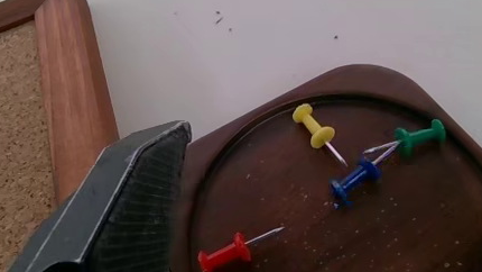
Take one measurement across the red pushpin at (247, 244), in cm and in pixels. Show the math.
Real size: about 2.4 cm
Opposite edges: (200, 263), (278, 232)
Size in pixels = sqrt((278 - 200)^2 + (263 - 232)^2) = 84 px
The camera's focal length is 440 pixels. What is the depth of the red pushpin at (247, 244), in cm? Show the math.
Distance from the camera = focal length * real size / size in pixels = 440 * 2.4 / 84 = 12.6 cm
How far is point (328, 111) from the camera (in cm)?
15.1
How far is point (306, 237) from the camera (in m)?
0.128
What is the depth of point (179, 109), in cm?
16.6
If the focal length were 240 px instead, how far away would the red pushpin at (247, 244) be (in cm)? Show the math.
Distance from the camera = focal length * real size / size in pixels = 240 * 2.4 / 84 = 6.9 cm
